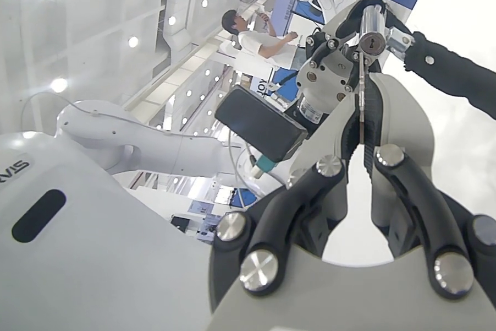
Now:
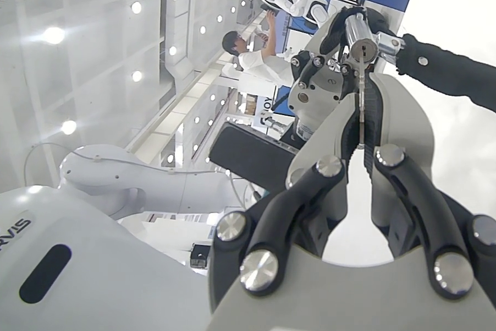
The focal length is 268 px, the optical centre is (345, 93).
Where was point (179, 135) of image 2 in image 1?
[169, 106]
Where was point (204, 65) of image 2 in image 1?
[202, 39]
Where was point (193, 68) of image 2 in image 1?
[190, 41]
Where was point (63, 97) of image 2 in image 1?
[56, 55]
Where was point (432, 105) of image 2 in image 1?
[432, 105]
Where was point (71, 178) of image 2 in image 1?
[68, 129]
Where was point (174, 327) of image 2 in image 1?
[159, 285]
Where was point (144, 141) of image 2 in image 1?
[134, 107]
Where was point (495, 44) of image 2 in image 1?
out of view
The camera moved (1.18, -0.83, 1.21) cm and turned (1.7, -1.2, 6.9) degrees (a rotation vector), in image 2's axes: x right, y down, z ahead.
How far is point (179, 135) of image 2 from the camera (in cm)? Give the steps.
Same point in image 1: (169, 106)
Lens distortion: too large to triangulate
Depth by eye ≈ 517.3 cm
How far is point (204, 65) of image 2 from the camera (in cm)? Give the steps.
Same point in image 1: (202, 39)
Lens distortion: small
Without the rotation = (202, 39) rotated by (-1.7, 1.2, -6.9) degrees = (205, 65)
Disparity in x = 205 - 204 = 1 px, too small to triangulate
Depth by eye ≈ 630.4 cm
